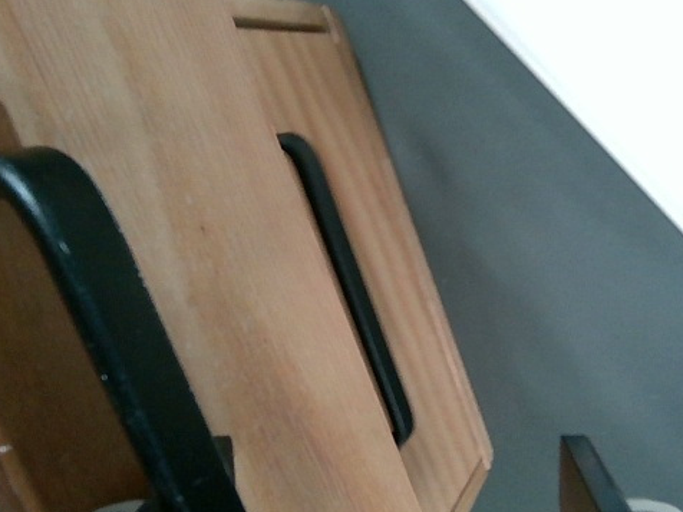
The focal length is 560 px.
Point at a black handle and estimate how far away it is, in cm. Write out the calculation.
Position in the image: (299, 151)
Edges: (293, 133), (409, 434)
Apparent size = sqrt((409 - 293)^2 + (434 - 133)^2) = 323 px
Real size ≈ 15.7 cm
Distance from the camera = focal length * real size / apparent size = 560 * 15.7 / 323 = 27.2 cm
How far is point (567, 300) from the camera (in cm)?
35.9
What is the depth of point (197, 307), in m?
0.161
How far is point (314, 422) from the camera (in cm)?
18.8
